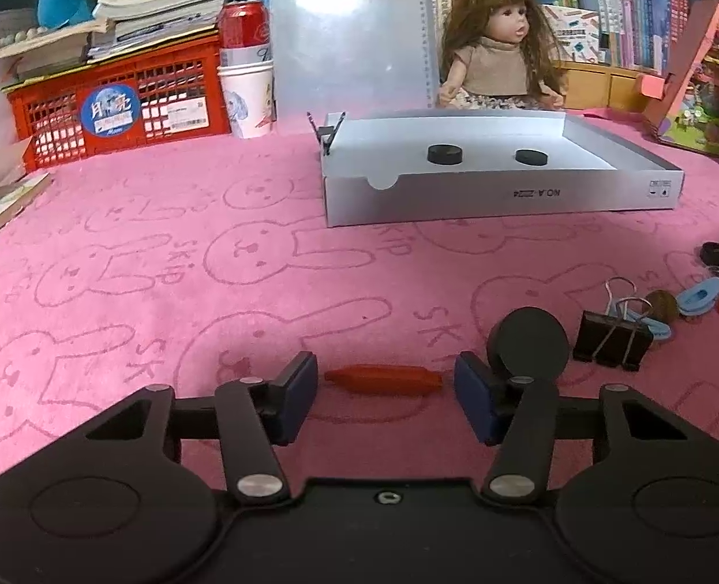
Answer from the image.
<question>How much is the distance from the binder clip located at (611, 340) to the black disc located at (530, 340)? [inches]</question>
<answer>Straight line: 1.6 in.</answer>
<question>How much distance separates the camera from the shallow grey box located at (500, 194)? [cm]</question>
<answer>I'd say 27.7 cm.</answer>
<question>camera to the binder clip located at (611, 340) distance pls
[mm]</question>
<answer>It's about 160 mm away.</answer>
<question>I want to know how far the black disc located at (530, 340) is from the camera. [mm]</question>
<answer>Roughly 160 mm.</answer>
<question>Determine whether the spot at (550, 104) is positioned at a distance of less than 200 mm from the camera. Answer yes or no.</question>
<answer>No.</answer>
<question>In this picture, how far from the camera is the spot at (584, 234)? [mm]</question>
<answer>Around 264 mm.</answer>
